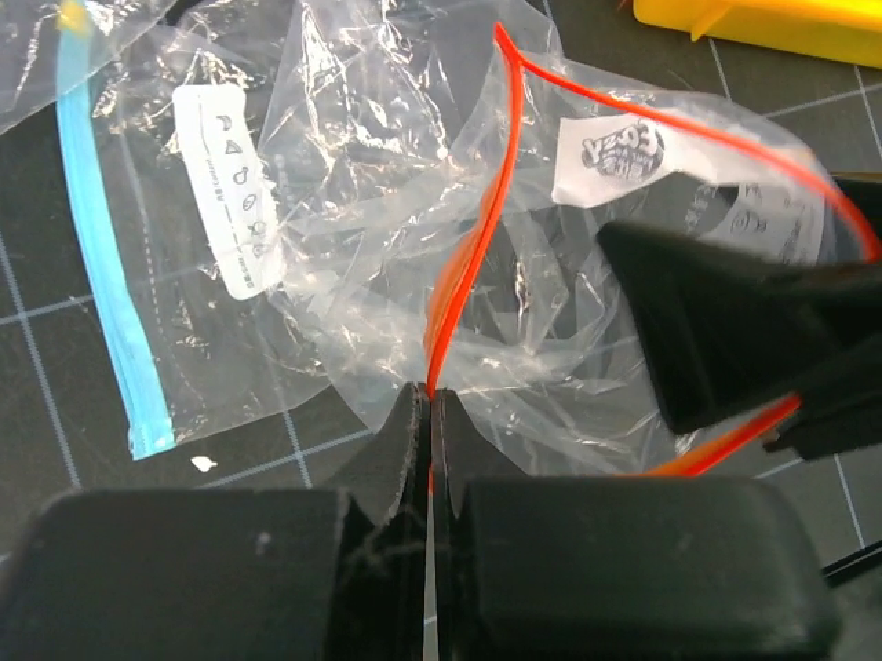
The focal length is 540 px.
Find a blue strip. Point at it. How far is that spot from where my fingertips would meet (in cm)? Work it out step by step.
Where the fingertips would meet: at (430, 399), depth ≈ 14.9 cm
Blue strip: at (152, 437), depth ≈ 26.8 cm
Forward = object depth - fingertip depth = 26.8 - 14.9 = 11.9 cm
Right of the fingertips ≈ -14.1 cm
Down from the fingertips ≈ 3.4 cm
Straight-line distance = √(forward² + right² + down²) = √(11.9² + (-14.1)² + 3.4²) = 18.8 cm
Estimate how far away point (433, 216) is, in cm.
28.4
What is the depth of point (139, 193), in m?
0.260
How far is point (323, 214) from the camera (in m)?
0.277
